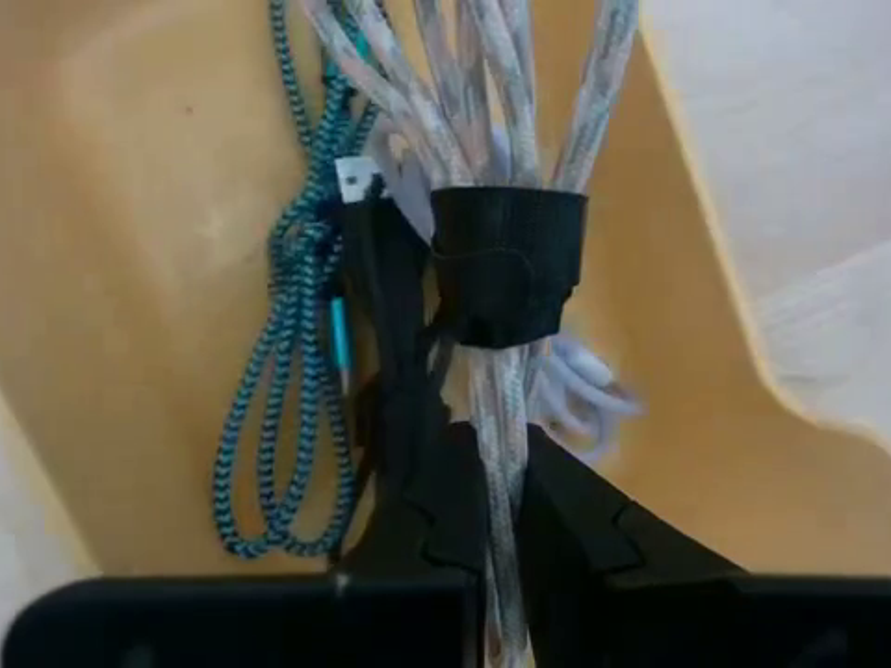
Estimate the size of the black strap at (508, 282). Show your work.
Physical size ≈ 2.3 cm
Endpoints: (508, 186), (508, 346)
Size in pixels = 346 - 186 = 160 px
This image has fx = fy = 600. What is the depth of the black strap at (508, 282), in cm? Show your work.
Depth = focal length × physical size / size in pixels = 600 × 2.3 / 160 = 8.6 cm
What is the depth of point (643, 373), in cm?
18.3
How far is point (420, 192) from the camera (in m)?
0.139
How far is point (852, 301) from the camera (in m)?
0.224
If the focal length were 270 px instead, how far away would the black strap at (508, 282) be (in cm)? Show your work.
Depth = focal length × physical size / size in pixels = 270 × 2.3 / 160 = 3.9 cm
